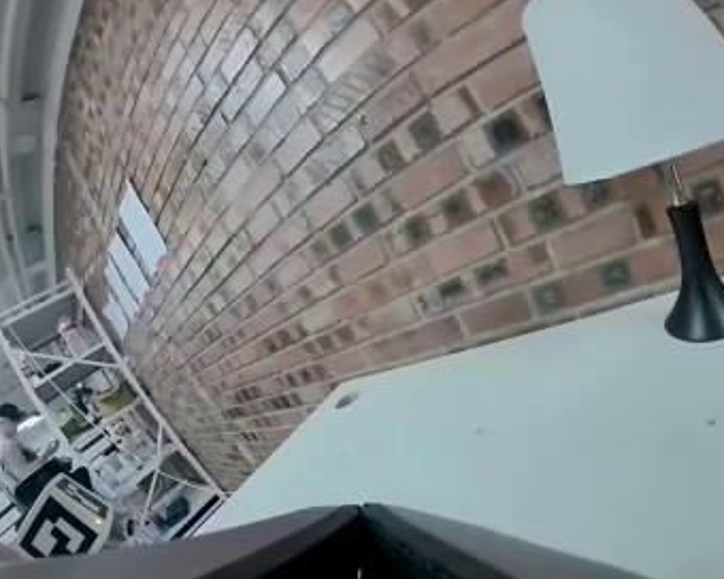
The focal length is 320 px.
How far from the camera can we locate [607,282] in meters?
0.40

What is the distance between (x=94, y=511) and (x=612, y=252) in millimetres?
647

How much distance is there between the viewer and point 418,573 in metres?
0.06

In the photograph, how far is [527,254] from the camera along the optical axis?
45.4 cm

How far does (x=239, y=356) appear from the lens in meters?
0.99

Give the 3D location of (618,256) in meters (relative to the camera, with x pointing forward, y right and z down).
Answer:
(0.383, 0.352, -0.058)

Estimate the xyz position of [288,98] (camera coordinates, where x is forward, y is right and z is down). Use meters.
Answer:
(0.567, -0.133, -0.358)

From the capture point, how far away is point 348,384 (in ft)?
2.40

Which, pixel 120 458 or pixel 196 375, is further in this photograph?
pixel 120 458

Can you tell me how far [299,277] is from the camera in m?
0.72

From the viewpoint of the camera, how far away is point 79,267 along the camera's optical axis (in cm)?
175.0

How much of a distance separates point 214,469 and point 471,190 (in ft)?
7.26

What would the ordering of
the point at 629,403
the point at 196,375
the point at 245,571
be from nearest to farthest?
the point at 245,571 < the point at 629,403 < the point at 196,375

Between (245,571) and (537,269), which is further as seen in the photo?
(537,269)

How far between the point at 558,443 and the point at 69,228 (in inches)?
98.48

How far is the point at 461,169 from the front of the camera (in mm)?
464

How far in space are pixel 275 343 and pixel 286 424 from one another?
0.34m

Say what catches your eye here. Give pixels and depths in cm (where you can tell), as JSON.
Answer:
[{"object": "lamp", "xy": [639, 64]}, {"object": "brick wall", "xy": [316, 128], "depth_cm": 56.2}, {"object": "counter", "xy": [593, 426], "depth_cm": 24.0}]
